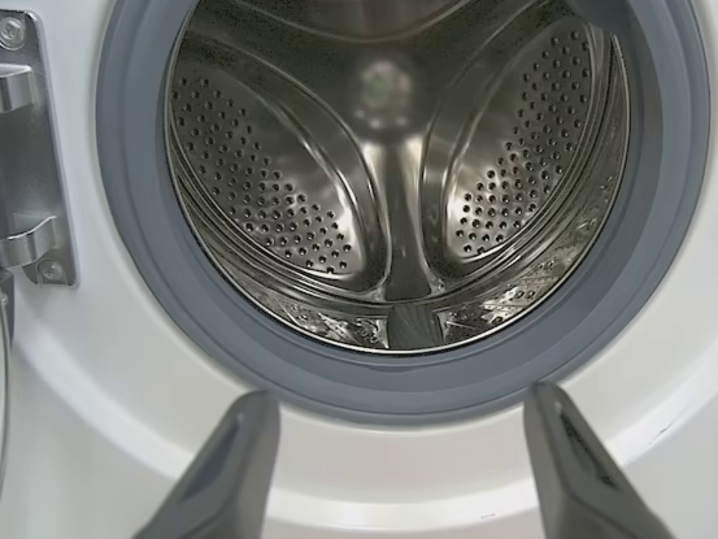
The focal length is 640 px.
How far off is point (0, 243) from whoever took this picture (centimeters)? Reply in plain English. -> Its depth is about 32.4 cm.
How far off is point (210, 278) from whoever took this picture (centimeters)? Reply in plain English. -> Its depth is about 42.0 cm.
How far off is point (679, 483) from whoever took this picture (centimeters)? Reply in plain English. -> Its depth is about 42.4 cm.
